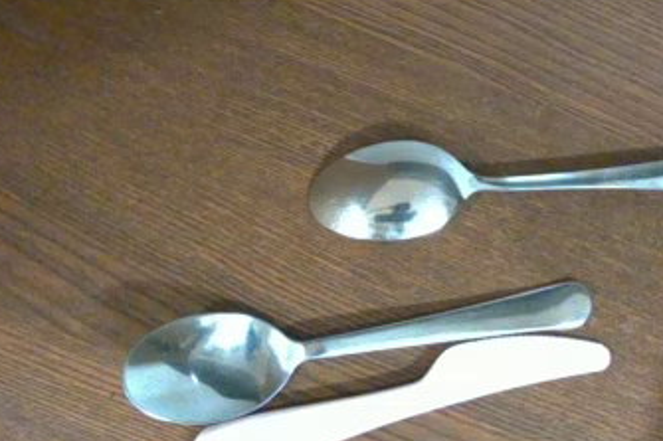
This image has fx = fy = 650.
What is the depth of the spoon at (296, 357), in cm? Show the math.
Real span ~ 18.8 cm
Edge pixels: (123, 379), (584, 322)
Apparent span = sqrt((584 - 123)**2 + (379 - 322)**2) = 465 px
Depth = focal length * real span / apparent span = 650 * 18.8 / 465 = 26.3 cm
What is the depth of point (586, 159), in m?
0.286
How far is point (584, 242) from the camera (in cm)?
28.1
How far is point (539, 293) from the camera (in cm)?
27.5
